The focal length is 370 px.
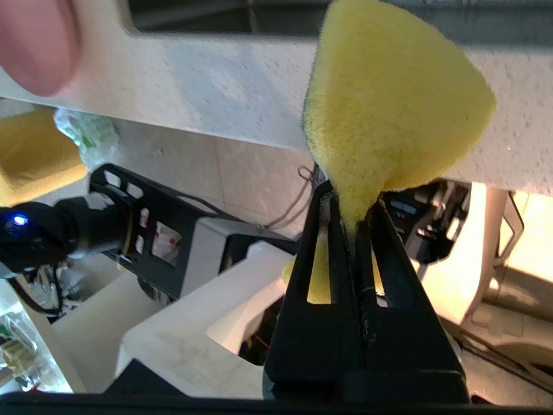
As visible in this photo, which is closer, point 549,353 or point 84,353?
point 549,353

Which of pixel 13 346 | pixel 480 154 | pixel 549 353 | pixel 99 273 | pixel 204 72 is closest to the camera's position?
pixel 480 154

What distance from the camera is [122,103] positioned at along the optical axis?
478 millimetres

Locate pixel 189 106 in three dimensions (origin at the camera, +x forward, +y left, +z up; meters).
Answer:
(0.420, 0.095, 0.111)

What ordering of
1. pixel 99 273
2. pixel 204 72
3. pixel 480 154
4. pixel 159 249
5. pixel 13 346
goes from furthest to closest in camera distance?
pixel 99 273 → pixel 13 346 → pixel 159 249 → pixel 204 72 → pixel 480 154

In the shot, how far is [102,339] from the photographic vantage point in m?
1.70

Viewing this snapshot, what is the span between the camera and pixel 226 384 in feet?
0.85

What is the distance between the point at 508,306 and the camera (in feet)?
3.85

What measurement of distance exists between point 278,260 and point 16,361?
1.37m

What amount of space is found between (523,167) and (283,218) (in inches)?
51.76

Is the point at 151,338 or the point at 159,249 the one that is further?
the point at 159,249

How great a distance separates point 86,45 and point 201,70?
6.88 inches

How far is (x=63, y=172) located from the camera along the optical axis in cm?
199.9

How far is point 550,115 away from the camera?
0.25 meters

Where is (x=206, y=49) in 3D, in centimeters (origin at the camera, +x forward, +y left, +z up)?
(38.2, 7.0, 15.9)

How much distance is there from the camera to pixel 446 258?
40.03 inches

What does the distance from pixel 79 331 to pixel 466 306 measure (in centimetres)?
159.9

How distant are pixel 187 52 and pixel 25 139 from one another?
1852mm

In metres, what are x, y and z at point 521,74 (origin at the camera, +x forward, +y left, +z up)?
(0.251, -0.176, 0.096)

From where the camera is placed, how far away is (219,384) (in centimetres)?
25.9

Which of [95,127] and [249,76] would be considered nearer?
[249,76]

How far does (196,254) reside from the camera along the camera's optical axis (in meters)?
0.53

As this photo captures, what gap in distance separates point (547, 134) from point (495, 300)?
113.9 centimetres
